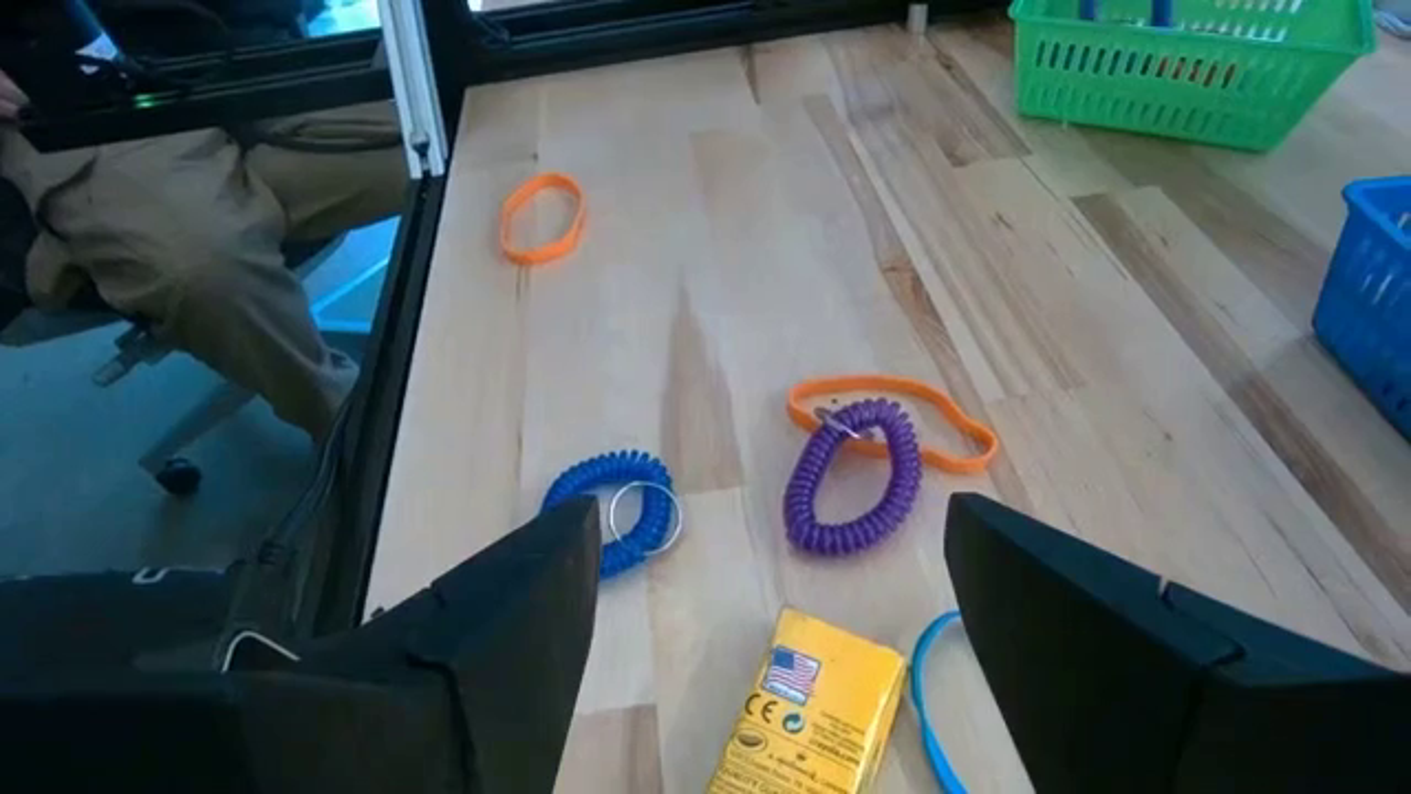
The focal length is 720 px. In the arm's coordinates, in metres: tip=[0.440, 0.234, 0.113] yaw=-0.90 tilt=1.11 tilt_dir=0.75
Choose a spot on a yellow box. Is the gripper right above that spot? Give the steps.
Yellow box: at (805, 704)
Going straight down, the gripper lands at: (824, 735)
Offset right in the image ≈ -0.005 m
Offset up in the image ≈ 0.009 m
Image right, in the arm's axes = (cos(yaw), sin(yaw)) = (cos(-0.90), sin(-0.90)) = (0.622, -0.783)
Image up, in the arm's axes = (-sin(yaw), cos(yaw)) = (0.783, 0.622)
Move = offset right * image right + offset up * image up = -0.005 * (0.622, -0.783) + 0.009 * (0.783, 0.622) = (0.004, 0.010) m
Target = tip + move = (0.440, 0.234) + (0.004, 0.010) = (0.444, 0.244) m
Length of the move = sqrt(0.004^2 + 0.010^2) = 0.011 m
Lined up (within 0.02 m)? 0.011 < 0.02, so yes
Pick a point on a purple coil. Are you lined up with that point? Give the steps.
Purple coil: at (849, 486)
Going straight down, the gripper lands at: (824, 735)
Offset right in the image ≈ 0.016 m
Offset up in the image ≈ 0.086 m
Image right, in the arm's axes = (cos(yaw), sin(yaw)) = (cos(-0.90), sin(-0.90)) = (0.622, -0.783)
Image up, in the arm's axes = (-sin(yaw), cos(yaw)) = (0.783, 0.622)
Move = offset right * image right + offset up * image up = 0.016 * (0.622, -0.783) + 0.086 * (0.783, 0.622) = (0.077, 0.041) m
Target = tip + move = (0.440, 0.234) + (0.077, 0.041) = (0.517, 0.275) m
Length of the move = sqrt(0.077^2 + 0.041^2) = 0.087 m
Lined up (within 0.02 m)? 0.087 >= 0.02, so no
